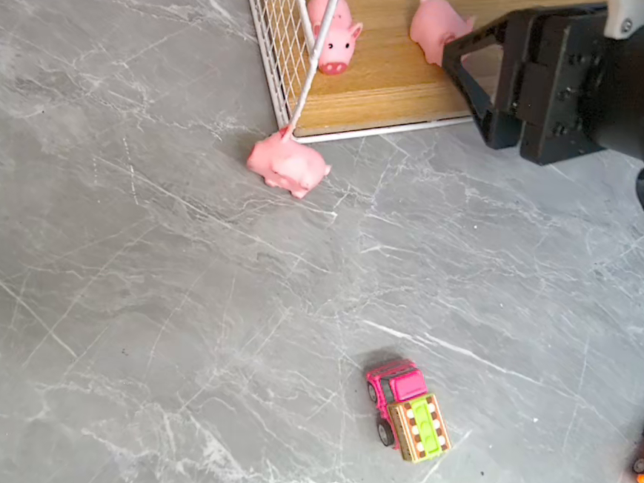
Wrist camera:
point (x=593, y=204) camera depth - 376 millimeters
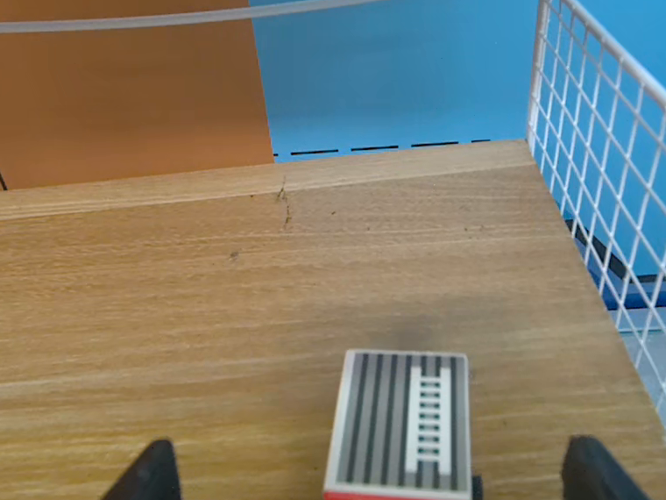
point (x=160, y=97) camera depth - 405 millimeters
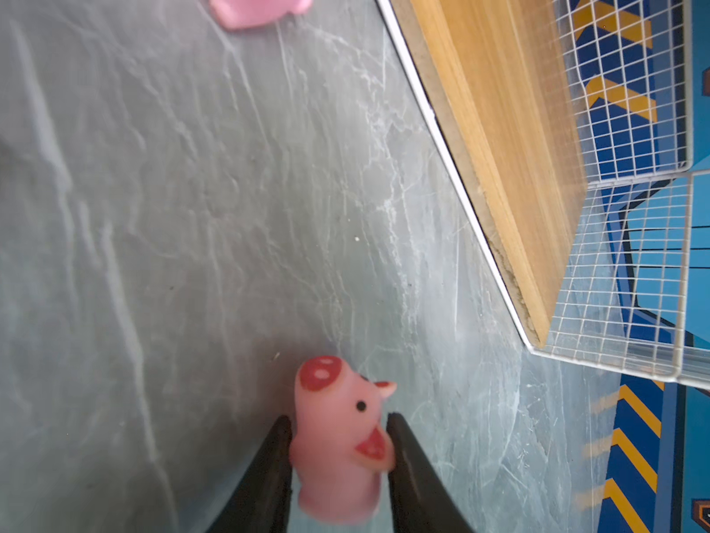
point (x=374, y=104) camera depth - 128 millimeters
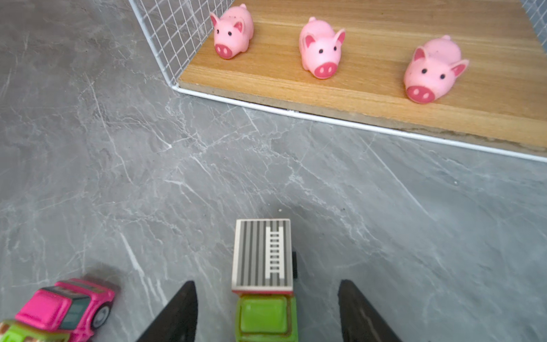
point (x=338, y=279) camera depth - 132 millimeters
